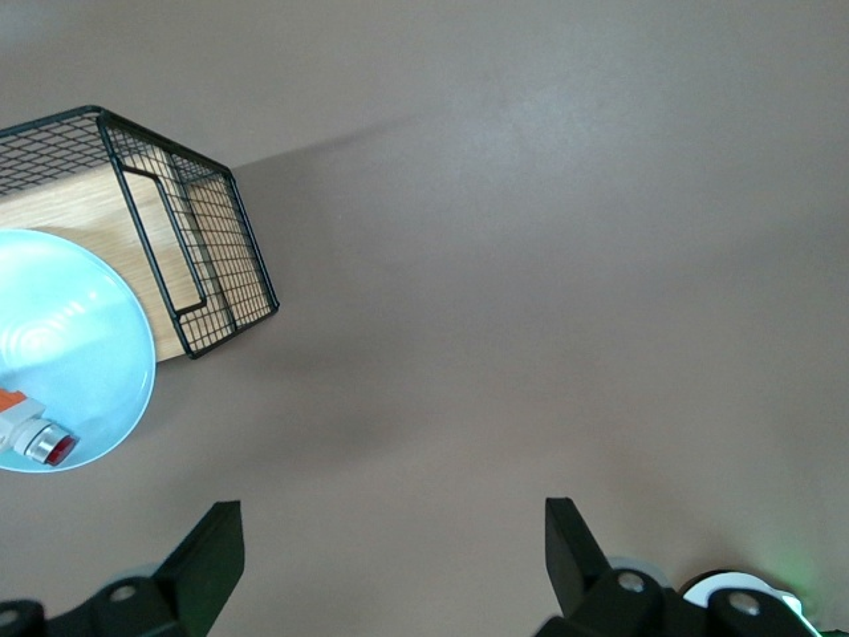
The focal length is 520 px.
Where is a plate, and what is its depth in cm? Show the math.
Position in the image: (60, 339)
Edge pixels: (78, 246), (78, 466)
Size in the image = 466 − 246 = 220 px
Actual size ≈ 17.2 cm
Depth = focal length × actual size ÷ size in the image = 520 × 17.2 ÷ 220 = 40.7 cm
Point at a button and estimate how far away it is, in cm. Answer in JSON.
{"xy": [29, 431], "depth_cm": 38.4}
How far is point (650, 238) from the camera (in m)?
0.57
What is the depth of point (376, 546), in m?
0.61
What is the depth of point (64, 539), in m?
0.59
